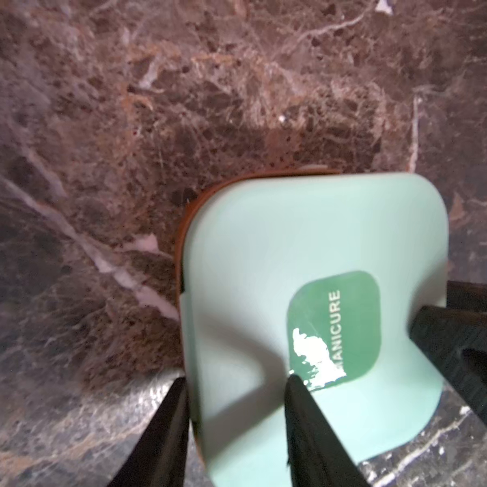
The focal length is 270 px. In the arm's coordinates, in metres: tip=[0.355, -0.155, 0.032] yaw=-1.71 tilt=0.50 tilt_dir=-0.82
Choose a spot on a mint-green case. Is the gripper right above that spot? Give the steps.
Mint-green case: pixel (287, 242)
Going straight down, the gripper lands at: (236, 390)
Offset right in the picture ≈ 0.013 m
Offset up in the picture ≈ 0.049 m
Picture right, in the arm's axes = (cos(yaw), sin(yaw)) = (cos(-1.71), sin(-1.71)) = (-0.139, -0.990)
Picture up, in the arm's axes = (-sin(yaw), cos(yaw)) = (0.990, -0.139)
Move = offset right × picture right + offset up × picture up = 0.013 × (-0.139, -0.990) + 0.049 × (0.990, -0.139) = (0.047, -0.020) m
Goal = tip + move = (0.355, -0.155) + (0.047, -0.020) = (0.402, -0.175) m
Length of the move = √(0.047² + (-0.020)²) = 0.051 m
Lined up (within 0.02 m)? 0.051 ≥ 0.02, so no
